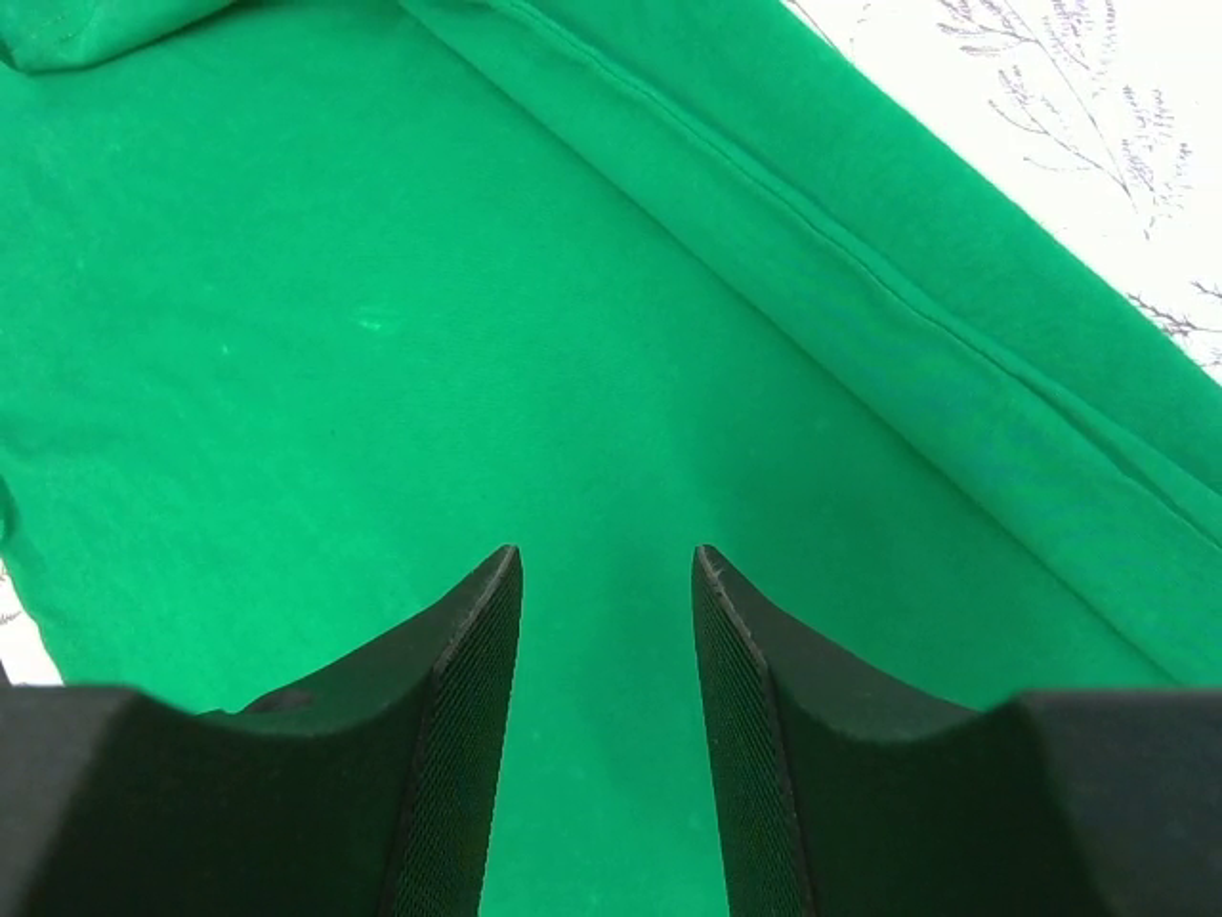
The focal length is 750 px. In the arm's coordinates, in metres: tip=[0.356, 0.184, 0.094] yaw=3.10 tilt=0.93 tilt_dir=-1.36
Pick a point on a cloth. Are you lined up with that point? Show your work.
Cloth: at (388, 291)
Where the gripper would land if it went straight down: (690, 536)
Offset right in the image ≈ -0.104 m
Offset up in the image ≈ 0.081 m
Image right, in the arm's axes = (cos(yaw), sin(yaw)) = (cos(3.10), sin(3.10)) = (-0.999, 0.042)
Image up, in the arm's axes = (-sin(yaw), cos(yaw)) = (-0.042, -0.999)
Move = offset right × image right + offset up × image up = -0.104 × (-0.999, 0.042) + 0.081 × (-0.042, -0.999) = (0.100, -0.085) m
Goal = tip + move = (0.356, 0.184) + (0.100, -0.085) = (0.456, 0.099) m
Distance to move = √(0.100² + (-0.085)²) = 0.131 m
Lined up (within 0.02 m)? 0.131 ≥ 0.02, so no
